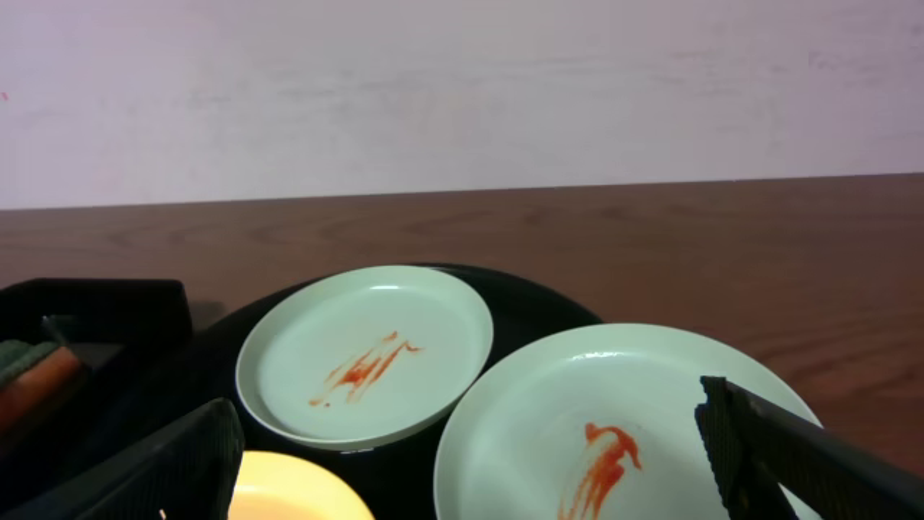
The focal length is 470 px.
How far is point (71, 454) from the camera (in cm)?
28.9
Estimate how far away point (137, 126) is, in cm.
62.5
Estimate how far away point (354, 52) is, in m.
0.564
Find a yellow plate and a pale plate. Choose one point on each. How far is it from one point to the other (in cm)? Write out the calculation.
Yellow plate: at (286, 490), depth ≈ 25.6 cm
Pale plate: at (383, 331), depth ≈ 37.7 cm
Offset across the image ≈ 7.7 cm
Depth offset = 37.7 − 25.6 = 12.1 cm
Distance = √(offset across the image² + depth offset²) = √(7.7² + 12.1²) = 14.3 cm
